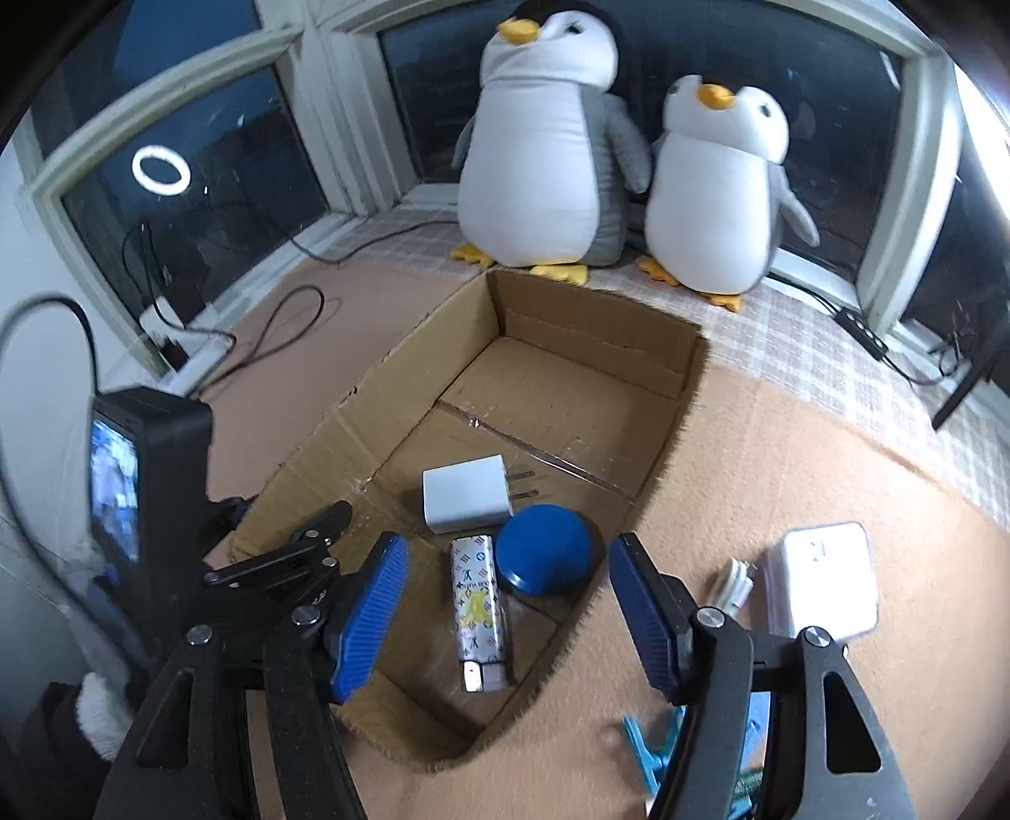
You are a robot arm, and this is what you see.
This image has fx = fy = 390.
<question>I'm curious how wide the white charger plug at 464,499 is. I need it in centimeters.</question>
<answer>4.8 cm</answer>
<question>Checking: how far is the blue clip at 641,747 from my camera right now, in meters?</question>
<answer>0.134 m</answer>
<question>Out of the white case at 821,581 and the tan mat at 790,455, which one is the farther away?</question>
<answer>the tan mat</answer>
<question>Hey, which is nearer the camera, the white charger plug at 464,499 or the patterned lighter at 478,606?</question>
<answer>the patterned lighter</answer>
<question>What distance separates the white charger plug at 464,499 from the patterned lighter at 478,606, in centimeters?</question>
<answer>5.8 cm</answer>
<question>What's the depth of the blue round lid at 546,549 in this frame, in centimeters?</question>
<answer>19.4 cm</answer>
